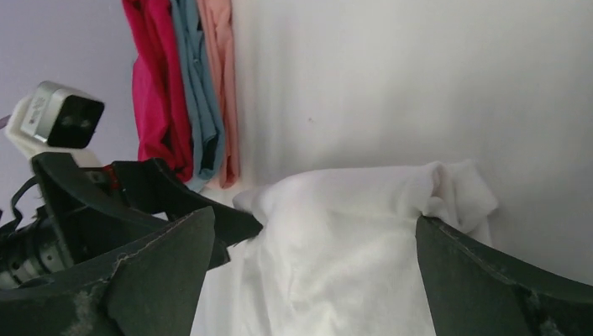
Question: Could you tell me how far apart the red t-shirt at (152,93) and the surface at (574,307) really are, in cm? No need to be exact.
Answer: about 39 cm

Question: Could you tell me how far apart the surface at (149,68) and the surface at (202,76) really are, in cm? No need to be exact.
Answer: about 5 cm

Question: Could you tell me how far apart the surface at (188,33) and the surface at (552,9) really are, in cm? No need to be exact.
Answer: about 34 cm

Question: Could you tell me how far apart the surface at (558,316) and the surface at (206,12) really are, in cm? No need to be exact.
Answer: about 40 cm

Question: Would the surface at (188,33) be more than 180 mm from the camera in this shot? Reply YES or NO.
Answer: YES

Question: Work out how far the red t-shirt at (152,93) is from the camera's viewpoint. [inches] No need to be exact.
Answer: about 15 in

